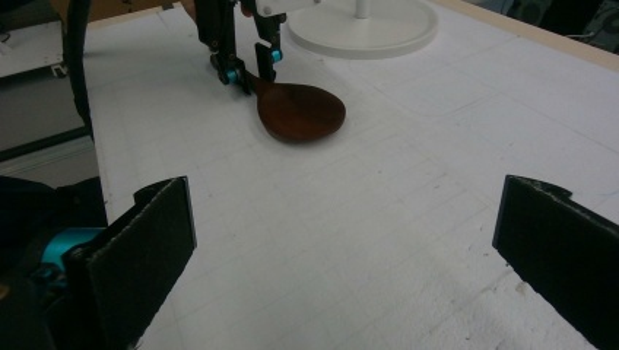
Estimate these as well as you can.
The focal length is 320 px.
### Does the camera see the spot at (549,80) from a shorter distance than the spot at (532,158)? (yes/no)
No

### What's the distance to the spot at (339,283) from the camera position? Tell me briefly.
The z-distance from the camera to the spot at (339,283) is 19.3 centimetres.

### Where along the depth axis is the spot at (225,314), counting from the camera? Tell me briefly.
In camera coordinates, the spot at (225,314) has a depth of 18.3 centimetres.

